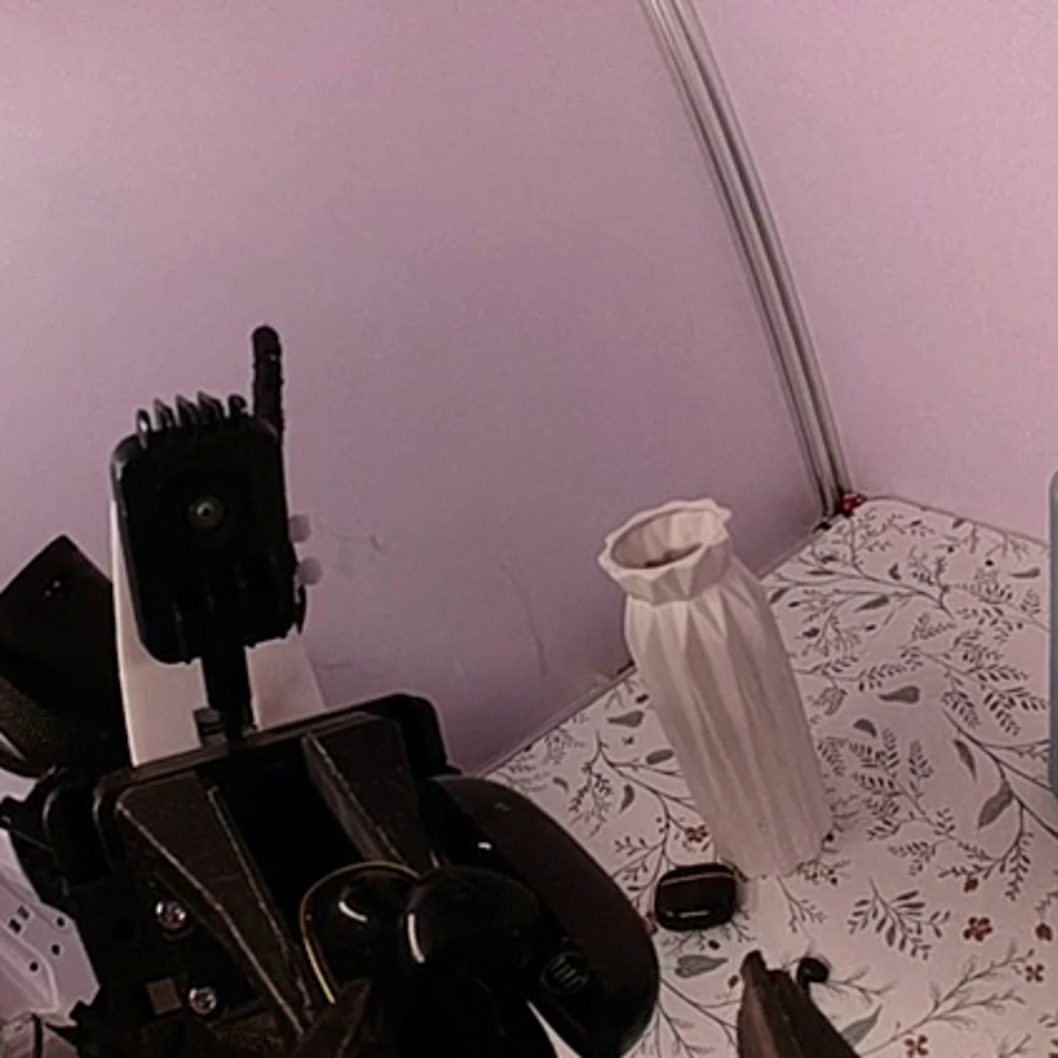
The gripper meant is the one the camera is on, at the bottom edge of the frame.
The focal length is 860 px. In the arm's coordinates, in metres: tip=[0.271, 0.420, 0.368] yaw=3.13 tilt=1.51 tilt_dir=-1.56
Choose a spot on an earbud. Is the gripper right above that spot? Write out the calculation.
Earbud: at (432, 913)
Going straight down, the gripper lands at: (575, 1025)
Offset right in the image ≈ -0.013 m
Offset up in the image ≈ 0.012 m
Image right, in the arm's axes = (cos(yaw), sin(yaw)) = (cos(3.13), sin(3.13)) = (-1.000, 0.012)
Image up, in the arm's axes = (-sin(yaw), cos(yaw)) = (-0.012, -1.000)
Move = offset right × image right + offset up × image up = -0.013 × (-1.000, 0.012) + 0.012 × (-0.012, -1.000) = (0.013, -0.012) m
Goal = tip + move = (0.271, 0.420) + (0.013, -0.012) = (0.284, 0.408) m
Distance to move = √(0.013² + (-0.012)²) = 0.018 m
Lined up (within 0.02 m)? 0.018 < 0.02, so yes
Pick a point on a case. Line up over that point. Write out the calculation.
Case: at (485, 1056)
Going straight down, the gripper lands at: (575, 1025)
Offset right in the image ≈ -0.012 m
Offset up in the image ≈ -0.002 m
Image right, in the arm's axes = (cos(yaw), sin(yaw)) = (cos(3.13), sin(3.13)) = (-1.000, 0.012)
Image up, in the arm's axes = (-sin(yaw), cos(yaw)) = (-0.012, -1.000)
Move = offset right × image right + offset up × image up = -0.012 × (-1.000, 0.012) + (-0.002) × (-0.012, -1.000) = (0.012, 0.002) m
Goal = tip + move = (0.271, 0.420) + (0.012, 0.002) = (0.283, 0.422) m
Distance to move = √(0.012² + 0.002²) = 0.012 m
Already lined up (within 0.02 m)? 0.012 < 0.02, so yes
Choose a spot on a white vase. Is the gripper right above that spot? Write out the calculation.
White vase: at (725, 683)
Going straight down, the gripper lands at: (575, 1025)
Offset right in the image ≈ 0.018 m
Offset up in the image ≈ 0.294 m
Image right, in the arm's axes = (cos(yaw), sin(yaw)) = (cos(3.13), sin(3.13)) = (-1.000, 0.012)
Image up, in the arm's axes = (-sin(yaw), cos(yaw)) = (-0.012, -1.000)
Move = offset right × image right + offset up × image up = 0.018 × (-1.000, 0.012) + 0.294 × (-0.012, -1.000) = (-0.022, -0.294) m
Goal = tip + move = (0.271, 0.420) + (-0.022, -0.294) = (0.249, 0.126) m
Distance to move = √((-0.022)² + (-0.294)²) = 0.295 m
Lined up (within 0.02 m)? 0.295 ≥ 0.02, so no
